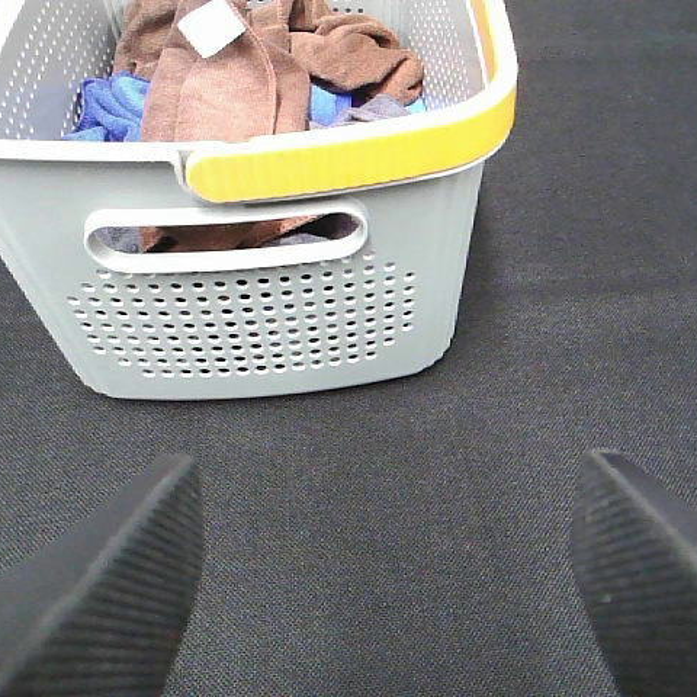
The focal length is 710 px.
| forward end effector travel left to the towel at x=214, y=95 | 373 millimeters. |
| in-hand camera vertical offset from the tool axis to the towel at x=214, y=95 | Up by 42 millimeters. |
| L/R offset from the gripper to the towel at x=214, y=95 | Left by 102 millimeters. |
